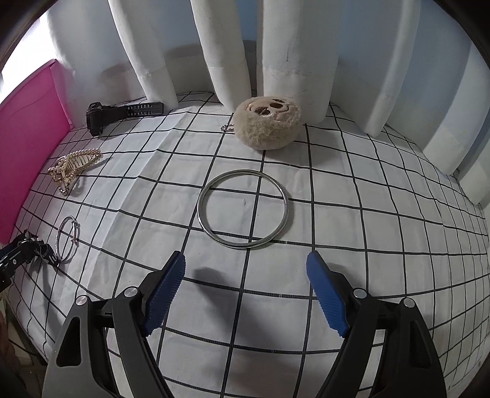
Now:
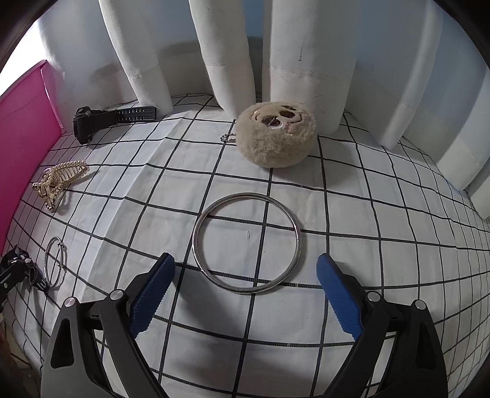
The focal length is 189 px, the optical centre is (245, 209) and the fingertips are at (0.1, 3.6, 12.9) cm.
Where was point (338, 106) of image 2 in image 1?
[323, 99]
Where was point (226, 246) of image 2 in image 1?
[226, 211]
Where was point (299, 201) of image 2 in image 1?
[288, 177]
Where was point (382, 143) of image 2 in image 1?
[366, 131]
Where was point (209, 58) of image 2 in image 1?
[210, 60]
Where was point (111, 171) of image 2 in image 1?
[124, 157]
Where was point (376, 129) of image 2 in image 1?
[361, 119]
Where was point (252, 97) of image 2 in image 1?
[248, 94]
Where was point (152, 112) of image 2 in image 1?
[160, 107]
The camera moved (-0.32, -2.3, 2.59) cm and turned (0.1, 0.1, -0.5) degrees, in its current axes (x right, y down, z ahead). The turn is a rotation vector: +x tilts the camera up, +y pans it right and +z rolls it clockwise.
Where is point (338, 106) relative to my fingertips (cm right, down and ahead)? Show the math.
Match in image 1: (323, 99)
Lens distortion: too large to triangulate
Depth by eye ≈ 15.9 cm
Right of the camera ≈ 9.8 cm
Down from the camera ≈ -10.8 cm
Offset = (right, down, depth) − fingertips = (9.8, -10.8, 15.9) − (0.1, 3.6, 12.9) = (9.7, -14.4, 3.0) cm
Between the fingers? no
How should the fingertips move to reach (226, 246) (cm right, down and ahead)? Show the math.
Match in image 1: (226, 211)
Lens distortion: small
Corrected for the turn = (226, 211) rotated by (-0.1, -0.1, 0.5) degrees = (226, 211)
Disparity in y = 211 − 246 = -35 px
Pixels from centre = 211 − 209 = 2 px
Depth = (focal length × move down − pixels from centre × move ahead) / disparity = (189 × (-2.3) − 2 × 2.59) / (-35) = (-434.7 − 5.18) / (-35) = -439.88 / (-35) = 12.6 cm
Right of the camera = (x − centre x) × depth / focal length = (226 − 245) × 12.6 / 189 = -1.3 cm
Down from the camera = (y − centre y) × depth / focal length = (246 − 209) × 12.6 / 189 = 2.5 cm
Offset = (right, down, depth) − fingertips = (-1.3, 2.5, 12.6) − (0.1, 3.6, 12.9) = (-1.4, -1.1, -0.3) cm
Between the fingers? maybe
